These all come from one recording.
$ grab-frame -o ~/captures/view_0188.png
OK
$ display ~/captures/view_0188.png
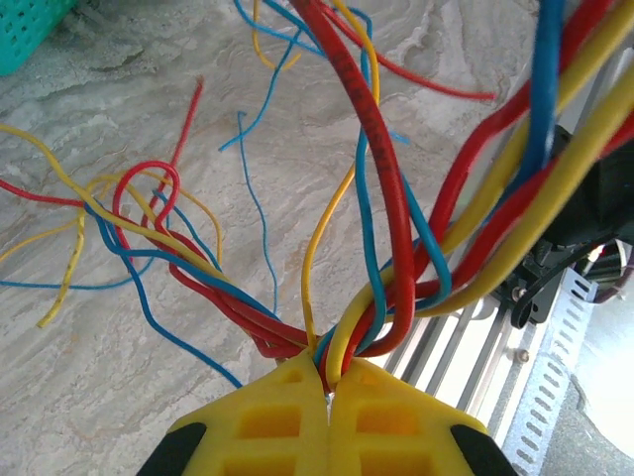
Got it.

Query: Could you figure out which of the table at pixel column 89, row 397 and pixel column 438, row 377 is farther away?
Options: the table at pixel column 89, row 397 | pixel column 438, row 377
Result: pixel column 438, row 377
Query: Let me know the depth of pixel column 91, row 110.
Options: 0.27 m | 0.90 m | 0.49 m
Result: 0.27 m
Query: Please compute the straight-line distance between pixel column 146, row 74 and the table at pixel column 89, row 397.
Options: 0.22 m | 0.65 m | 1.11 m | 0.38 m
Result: 0.22 m
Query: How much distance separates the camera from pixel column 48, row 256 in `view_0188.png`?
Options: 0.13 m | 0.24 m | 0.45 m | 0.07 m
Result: 0.24 m
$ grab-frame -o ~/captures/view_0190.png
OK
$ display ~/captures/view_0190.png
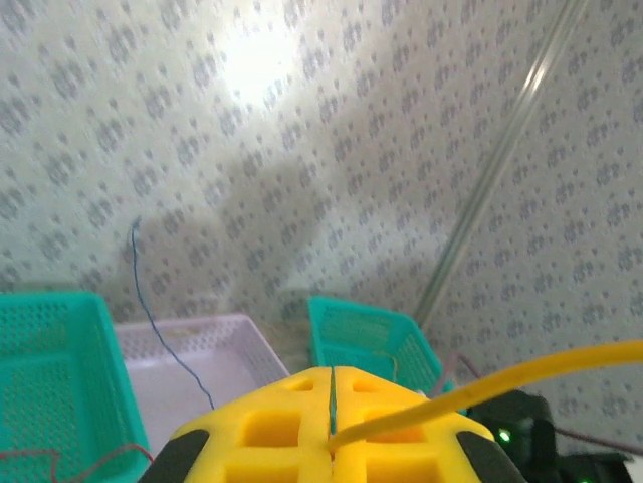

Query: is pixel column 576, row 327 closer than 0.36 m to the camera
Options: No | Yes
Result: No
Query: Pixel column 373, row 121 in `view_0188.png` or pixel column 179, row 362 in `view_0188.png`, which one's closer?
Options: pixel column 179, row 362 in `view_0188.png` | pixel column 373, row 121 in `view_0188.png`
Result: pixel column 373, row 121 in `view_0188.png`
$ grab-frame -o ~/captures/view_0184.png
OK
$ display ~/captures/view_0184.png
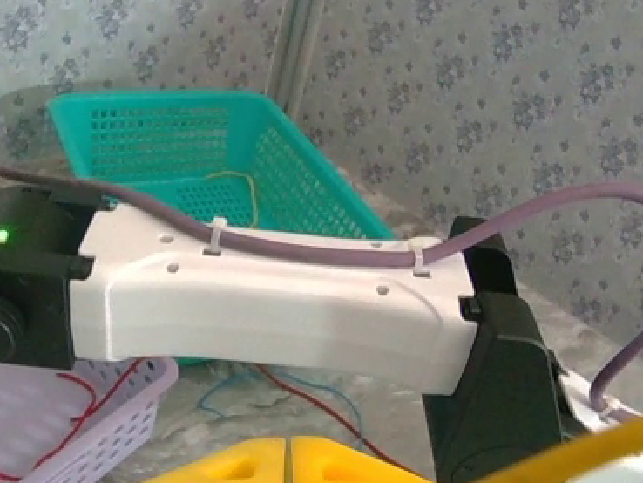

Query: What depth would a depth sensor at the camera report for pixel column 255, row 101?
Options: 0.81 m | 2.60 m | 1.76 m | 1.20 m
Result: 0.81 m
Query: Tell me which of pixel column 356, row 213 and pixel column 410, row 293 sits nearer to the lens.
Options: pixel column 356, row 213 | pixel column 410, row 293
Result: pixel column 410, row 293
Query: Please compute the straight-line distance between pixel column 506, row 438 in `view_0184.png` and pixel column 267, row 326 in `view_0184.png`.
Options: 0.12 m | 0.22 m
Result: 0.12 m
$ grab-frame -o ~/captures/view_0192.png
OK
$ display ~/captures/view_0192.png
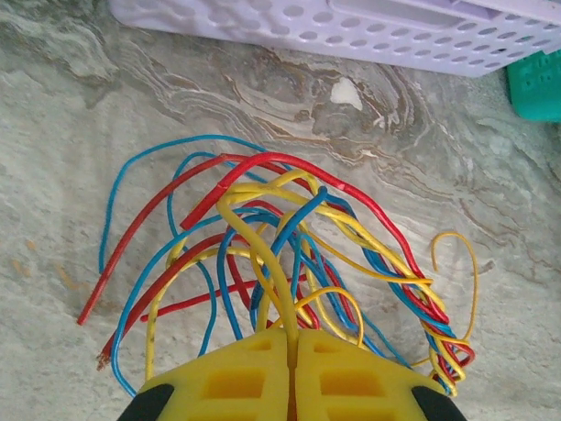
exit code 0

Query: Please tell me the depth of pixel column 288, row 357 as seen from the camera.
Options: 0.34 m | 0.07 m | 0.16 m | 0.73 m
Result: 0.07 m
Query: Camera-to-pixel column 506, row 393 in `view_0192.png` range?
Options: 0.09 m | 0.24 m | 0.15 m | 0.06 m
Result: 0.24 m
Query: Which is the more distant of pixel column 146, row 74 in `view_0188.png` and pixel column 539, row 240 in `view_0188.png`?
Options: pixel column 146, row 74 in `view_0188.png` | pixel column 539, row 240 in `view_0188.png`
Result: pixel column 539, row 240 in `view_0188.png`
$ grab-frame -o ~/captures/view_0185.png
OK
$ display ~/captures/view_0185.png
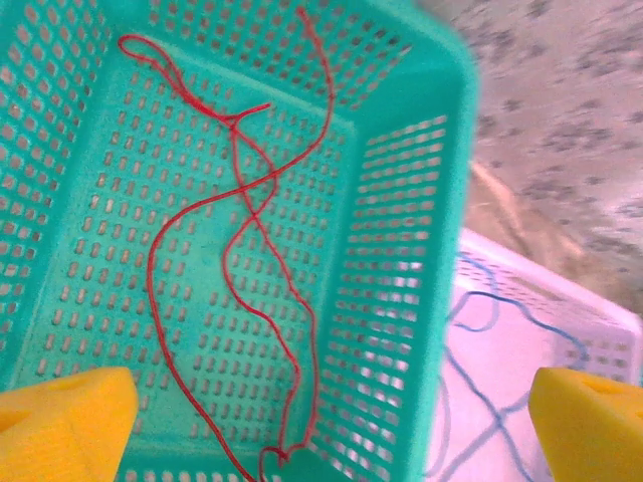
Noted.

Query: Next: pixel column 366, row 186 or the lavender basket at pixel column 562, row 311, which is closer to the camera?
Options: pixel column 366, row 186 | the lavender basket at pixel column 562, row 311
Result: pixel column 366, row 186
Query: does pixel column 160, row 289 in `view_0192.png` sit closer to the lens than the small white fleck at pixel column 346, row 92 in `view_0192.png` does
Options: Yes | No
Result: Yes
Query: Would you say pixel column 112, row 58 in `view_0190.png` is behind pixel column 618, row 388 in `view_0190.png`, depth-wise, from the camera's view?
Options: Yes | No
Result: No
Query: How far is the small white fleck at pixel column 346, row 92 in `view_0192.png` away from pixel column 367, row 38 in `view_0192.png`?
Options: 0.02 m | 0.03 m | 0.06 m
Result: 0.03 m
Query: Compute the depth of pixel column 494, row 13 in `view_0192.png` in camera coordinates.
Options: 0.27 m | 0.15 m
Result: 0.15 m
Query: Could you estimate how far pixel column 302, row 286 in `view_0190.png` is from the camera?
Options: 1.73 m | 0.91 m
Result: 0.91 m
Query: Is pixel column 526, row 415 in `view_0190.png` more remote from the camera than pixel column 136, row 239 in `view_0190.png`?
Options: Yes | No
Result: No
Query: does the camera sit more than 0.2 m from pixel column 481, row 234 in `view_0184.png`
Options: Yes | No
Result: Yes
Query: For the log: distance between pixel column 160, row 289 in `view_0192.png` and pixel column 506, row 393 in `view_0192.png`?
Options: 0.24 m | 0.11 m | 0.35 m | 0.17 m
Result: 0.24 m
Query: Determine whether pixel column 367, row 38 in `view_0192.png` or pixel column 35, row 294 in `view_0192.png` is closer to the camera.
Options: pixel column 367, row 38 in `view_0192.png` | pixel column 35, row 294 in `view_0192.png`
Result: pixel column 35, row 294 in `view_0192.png`
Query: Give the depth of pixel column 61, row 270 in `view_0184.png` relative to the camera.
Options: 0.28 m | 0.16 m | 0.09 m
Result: 0.28 m
